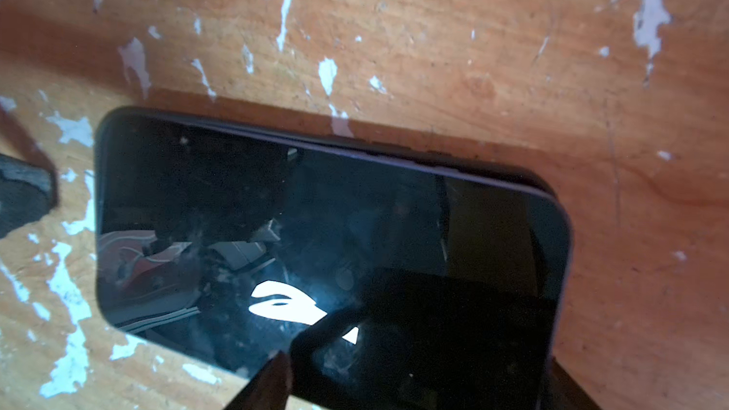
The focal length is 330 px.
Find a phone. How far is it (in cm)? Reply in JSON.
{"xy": [380, 260], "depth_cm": 9.5}
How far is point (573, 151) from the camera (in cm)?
9.3
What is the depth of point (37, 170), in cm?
12.2
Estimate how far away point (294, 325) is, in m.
0.105
